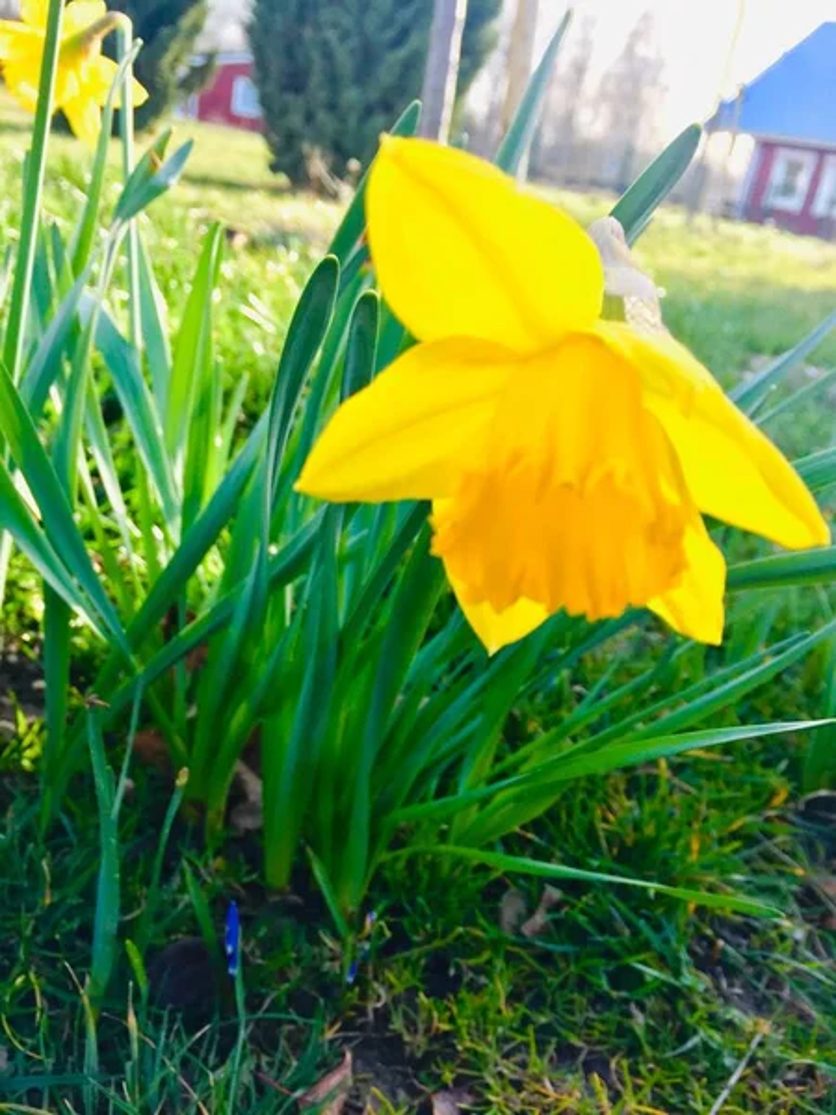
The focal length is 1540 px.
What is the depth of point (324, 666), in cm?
32.2
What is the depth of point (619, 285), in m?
0.248
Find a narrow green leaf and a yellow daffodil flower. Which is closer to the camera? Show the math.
Narrow green leaf: at (587, 878), depth ≈ 32.0 cm
Yellow daffodil flower: at (543, 415), depth ≈ 25.1 cm
Depths: 25.1 < 32.0
Closer to the camera: yellow daffodil flower
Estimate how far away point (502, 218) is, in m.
0.238
